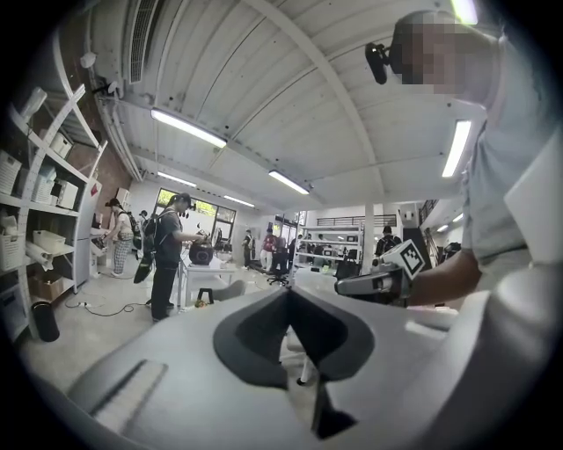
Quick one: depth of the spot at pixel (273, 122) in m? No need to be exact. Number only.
1.7

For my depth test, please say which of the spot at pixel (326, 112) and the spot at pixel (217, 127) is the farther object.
spot at pixel (217, 127)

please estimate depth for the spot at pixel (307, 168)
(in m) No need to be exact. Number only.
2.8

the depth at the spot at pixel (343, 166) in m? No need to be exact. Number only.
2.5

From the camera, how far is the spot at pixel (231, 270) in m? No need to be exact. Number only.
1.5

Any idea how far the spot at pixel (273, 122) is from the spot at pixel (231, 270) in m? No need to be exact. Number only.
2.2

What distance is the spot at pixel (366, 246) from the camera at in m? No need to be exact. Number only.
3.2

